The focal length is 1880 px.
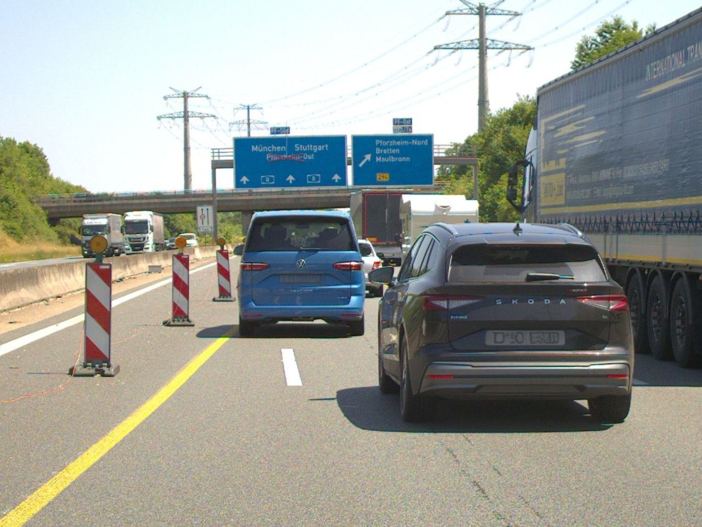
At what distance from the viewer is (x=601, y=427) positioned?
14.6 m

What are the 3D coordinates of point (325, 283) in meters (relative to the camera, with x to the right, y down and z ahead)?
(-0.37, 0.28, 27.22)

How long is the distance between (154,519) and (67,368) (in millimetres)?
10589

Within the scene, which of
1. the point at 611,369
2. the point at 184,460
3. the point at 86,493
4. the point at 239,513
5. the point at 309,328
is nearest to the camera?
the point at 239,513

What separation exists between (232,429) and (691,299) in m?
8.73

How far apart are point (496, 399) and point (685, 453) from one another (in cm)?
167

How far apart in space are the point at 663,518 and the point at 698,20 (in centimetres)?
1244

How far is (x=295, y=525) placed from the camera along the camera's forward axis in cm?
977

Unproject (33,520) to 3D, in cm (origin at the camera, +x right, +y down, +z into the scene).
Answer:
(-166, 133, 989)

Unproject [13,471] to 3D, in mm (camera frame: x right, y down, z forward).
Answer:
(-2128, 1298, 11923)

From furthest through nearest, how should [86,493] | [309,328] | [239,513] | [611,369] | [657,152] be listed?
[309,328] > [657,152] > [611,369] > [86,493] > [239,513]

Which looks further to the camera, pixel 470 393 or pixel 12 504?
pixel 470 393

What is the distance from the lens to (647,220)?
79.1ft

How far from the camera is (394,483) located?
446 inches

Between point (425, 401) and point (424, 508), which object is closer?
point (424, 508)

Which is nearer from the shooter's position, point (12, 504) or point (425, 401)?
point (12, 504)

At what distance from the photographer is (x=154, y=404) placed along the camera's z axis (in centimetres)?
1645

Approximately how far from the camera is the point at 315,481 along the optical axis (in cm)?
1152

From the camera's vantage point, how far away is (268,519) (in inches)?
393

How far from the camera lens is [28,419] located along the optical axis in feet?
49.8

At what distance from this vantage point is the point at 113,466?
12262 mm

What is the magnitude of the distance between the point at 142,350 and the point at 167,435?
378 inches

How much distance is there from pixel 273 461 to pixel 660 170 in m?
12.0
